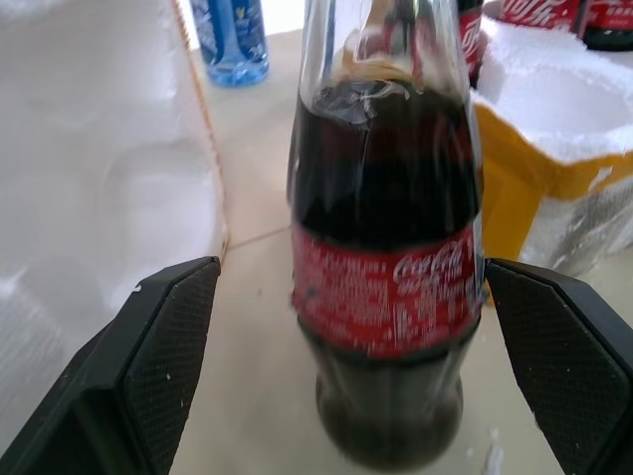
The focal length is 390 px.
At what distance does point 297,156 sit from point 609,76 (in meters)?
0.176

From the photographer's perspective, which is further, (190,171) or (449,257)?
(190,171)

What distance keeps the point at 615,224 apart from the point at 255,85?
361 mm

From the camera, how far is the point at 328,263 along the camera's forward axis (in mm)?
91

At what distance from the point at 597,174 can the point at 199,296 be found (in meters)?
0.138

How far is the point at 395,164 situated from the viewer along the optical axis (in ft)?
0.269

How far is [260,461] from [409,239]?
0.380 feet

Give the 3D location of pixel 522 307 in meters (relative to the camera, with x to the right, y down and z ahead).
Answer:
(0.044, 0.015, 0.084)

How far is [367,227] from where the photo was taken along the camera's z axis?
0.084 m

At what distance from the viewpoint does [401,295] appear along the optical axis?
0.089 metres

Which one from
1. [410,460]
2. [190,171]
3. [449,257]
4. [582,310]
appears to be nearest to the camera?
[582,310]

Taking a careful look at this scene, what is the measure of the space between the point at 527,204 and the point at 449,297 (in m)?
0.080

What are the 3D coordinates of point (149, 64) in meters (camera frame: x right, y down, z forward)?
(-0.068, -0.071, 0.160)

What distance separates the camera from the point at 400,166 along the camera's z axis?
0.269 feet

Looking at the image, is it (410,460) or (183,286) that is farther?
(410,460)

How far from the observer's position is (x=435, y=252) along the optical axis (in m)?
0.087

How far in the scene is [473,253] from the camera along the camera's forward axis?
9.4cm

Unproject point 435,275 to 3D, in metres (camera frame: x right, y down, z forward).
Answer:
(0.027, 0.009, 0.089)

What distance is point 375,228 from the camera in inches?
3.31

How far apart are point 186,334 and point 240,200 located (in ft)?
0.691

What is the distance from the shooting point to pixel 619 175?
0.142m

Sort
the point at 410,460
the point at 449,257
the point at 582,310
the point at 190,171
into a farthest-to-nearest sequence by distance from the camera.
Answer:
the point at 190,171
the point at 410,460
the point at 449,257
the point at 582,310

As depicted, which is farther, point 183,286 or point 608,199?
point 608,199
